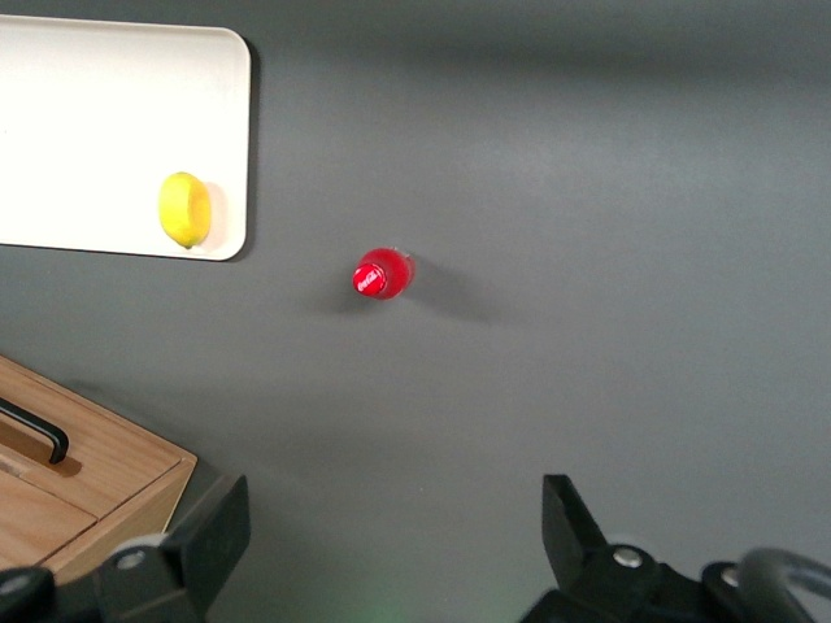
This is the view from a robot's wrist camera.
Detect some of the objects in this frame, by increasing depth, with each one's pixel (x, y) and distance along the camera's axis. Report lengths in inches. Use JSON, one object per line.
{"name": "red bottle", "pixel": [382, 273], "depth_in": 17.0}
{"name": "yellow lemon", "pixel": [185, 213], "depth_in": 21.4}
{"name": "wooden drawer box", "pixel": [117, 482], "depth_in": 21.5}
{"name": "white tray", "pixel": [95, 116], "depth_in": 23.3}

